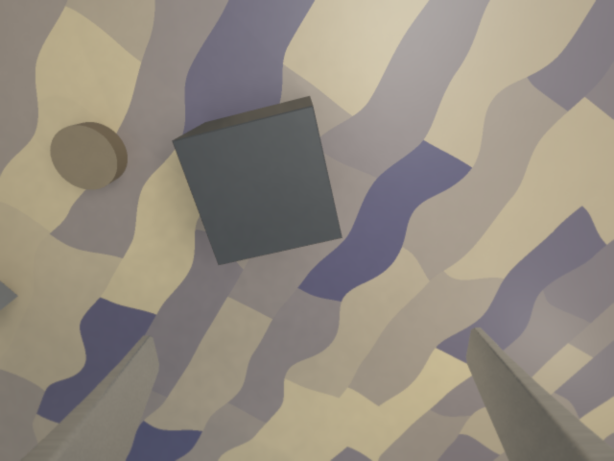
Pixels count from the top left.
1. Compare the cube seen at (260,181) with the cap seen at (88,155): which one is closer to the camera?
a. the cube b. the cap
a. the cube
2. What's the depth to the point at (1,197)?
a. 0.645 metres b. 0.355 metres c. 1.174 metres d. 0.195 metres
d. 0.195 metres
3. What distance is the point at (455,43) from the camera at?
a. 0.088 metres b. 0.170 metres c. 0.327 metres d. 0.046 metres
b. 0.170 metres
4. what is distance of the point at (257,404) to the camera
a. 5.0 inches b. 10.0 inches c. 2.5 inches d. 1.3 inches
b. 10.0 inches
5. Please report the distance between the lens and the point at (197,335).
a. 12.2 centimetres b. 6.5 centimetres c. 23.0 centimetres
c. 23.0 centimetres
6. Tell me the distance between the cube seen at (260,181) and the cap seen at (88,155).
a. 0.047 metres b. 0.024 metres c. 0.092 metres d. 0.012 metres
c. 0.092 metres
